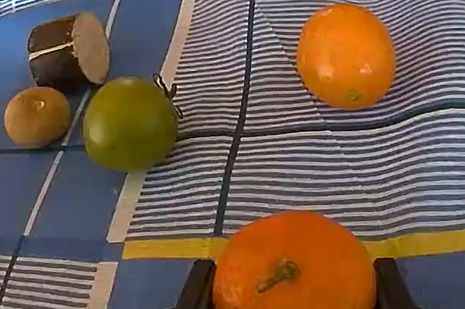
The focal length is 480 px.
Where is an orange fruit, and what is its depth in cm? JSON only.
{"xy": [344, 59], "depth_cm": 15.2}
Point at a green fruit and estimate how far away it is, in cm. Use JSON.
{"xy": [127, 122], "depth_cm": 15.0}
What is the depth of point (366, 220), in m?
0.136
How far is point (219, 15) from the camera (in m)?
0.211
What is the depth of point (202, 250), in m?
0.138
